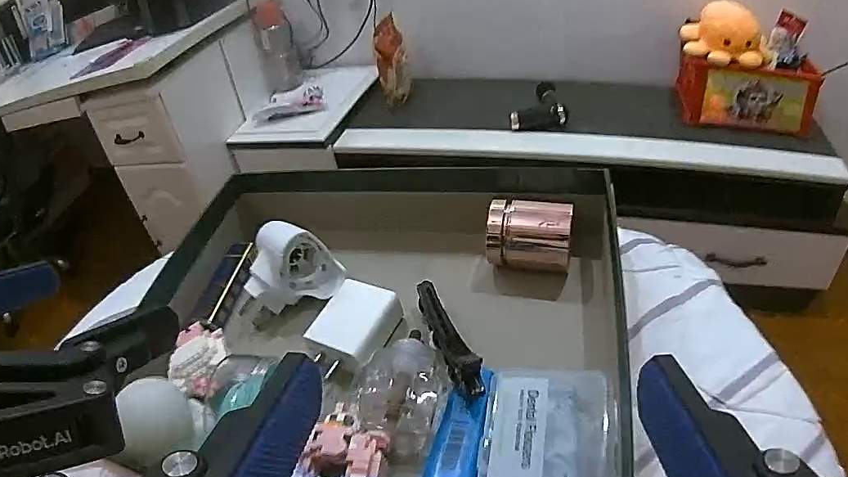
Prompt: From this photo, how wide is the copper metal jar? Reply in plain English.
Response: Maybe 51 mm.

Prompt: camera to the copper metal jar distance pls
Reply in plain English.
Response: About 303 mm.

Prompt: Depth estimate for the shallow dark-rimmed tray, please. Reply in plain English.
Response: Roughly 235 mm from the viewpoint.

